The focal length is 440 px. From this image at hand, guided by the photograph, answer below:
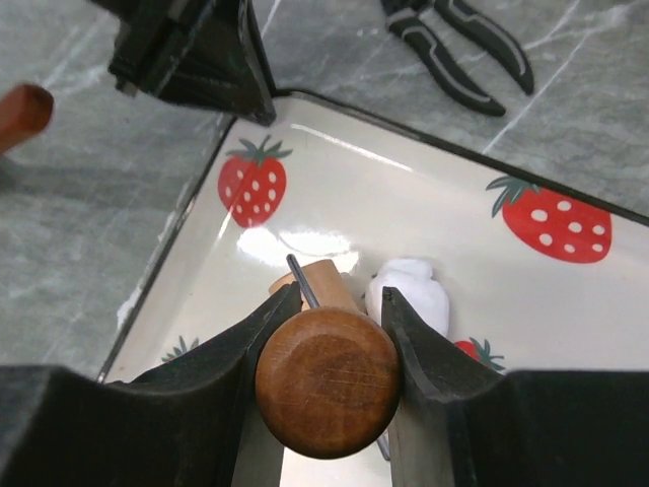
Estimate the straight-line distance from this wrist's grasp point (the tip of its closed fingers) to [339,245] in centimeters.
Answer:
13.8

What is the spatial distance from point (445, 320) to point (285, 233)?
11.6 centimetres

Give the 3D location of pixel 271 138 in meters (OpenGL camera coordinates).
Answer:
(-0.036, 0.073, -0.307)

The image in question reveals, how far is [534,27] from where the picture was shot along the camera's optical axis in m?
0.292

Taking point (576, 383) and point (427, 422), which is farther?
point (427, 422)

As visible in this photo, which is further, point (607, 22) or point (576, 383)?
point (607, 22)

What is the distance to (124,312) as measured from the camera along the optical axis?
1.011 ft

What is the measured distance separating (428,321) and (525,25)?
0.216 m

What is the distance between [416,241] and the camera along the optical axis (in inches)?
10.94

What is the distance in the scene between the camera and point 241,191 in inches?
11.99

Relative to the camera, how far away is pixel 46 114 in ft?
0.772

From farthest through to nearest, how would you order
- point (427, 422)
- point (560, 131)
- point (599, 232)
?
1. point (560, 131)
2. point (599, 232)
3. point (427, 422)

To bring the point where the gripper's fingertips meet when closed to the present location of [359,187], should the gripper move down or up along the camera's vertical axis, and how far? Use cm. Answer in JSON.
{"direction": "up", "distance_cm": 5.5}

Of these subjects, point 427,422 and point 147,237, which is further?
point 147,237

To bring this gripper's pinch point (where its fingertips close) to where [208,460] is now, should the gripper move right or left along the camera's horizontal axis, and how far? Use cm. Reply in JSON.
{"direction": "left", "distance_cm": 2.2}

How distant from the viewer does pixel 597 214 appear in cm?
25.5

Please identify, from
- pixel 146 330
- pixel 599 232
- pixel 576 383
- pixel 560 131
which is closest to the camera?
pixel 576 383

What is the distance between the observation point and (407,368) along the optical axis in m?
0.082

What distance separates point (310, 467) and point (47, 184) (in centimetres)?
27.4

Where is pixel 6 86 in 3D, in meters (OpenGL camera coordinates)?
(-0.248, 0.123, -0.360)

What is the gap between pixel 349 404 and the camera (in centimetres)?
8.6

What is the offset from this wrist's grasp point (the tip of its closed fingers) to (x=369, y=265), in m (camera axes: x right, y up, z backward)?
(0.024, 0.004, -0.131)

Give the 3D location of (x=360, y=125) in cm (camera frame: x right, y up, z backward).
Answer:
(2.5, 8.0, -29.7)

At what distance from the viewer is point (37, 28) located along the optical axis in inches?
14.38

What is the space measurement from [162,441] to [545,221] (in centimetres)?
26.6

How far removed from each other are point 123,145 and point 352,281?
197 millimetres
